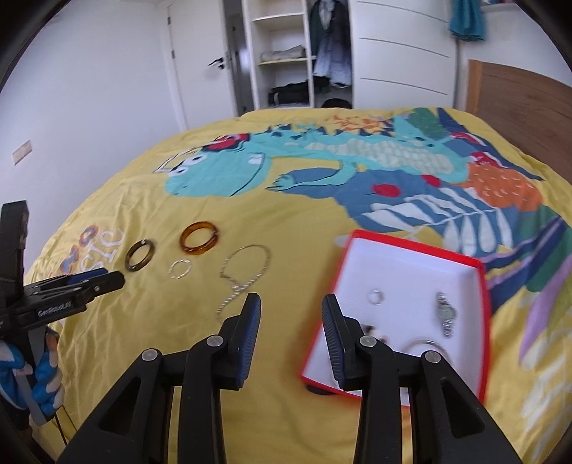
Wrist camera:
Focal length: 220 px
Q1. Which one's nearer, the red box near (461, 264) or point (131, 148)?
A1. The red box near (461, 264), I think.

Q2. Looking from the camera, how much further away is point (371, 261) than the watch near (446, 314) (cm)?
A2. It's 8.4cm farther away.

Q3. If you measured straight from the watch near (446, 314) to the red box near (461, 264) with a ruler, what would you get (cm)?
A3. approx 8.2cm

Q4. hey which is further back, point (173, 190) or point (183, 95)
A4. Point (183, 95), it's more distant.

